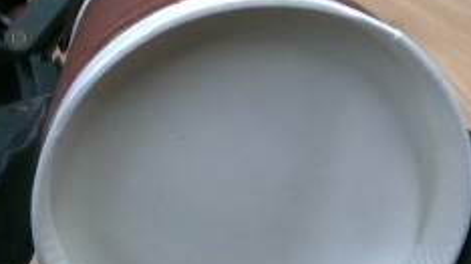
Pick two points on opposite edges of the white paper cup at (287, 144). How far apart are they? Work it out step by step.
Real size ≈ 6.2 cm
Endpoints: (45, 144), (467, 144)
Size in the image = 467 − 45 = 422 px
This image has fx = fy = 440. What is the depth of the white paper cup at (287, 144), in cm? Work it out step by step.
Distance from the camera = focal length × real size ÷ size in the image = 440 × 6.2 ÷ 422 = 6.5 cm
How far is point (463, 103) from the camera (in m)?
0.294
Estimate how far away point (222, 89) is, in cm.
6.5
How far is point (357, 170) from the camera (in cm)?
7.0
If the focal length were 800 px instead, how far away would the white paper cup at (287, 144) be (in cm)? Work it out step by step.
Distance from the camera = focal length × real size ÷ size in the image = 800 × 6.2 ÷ 422 = 11.8 cm
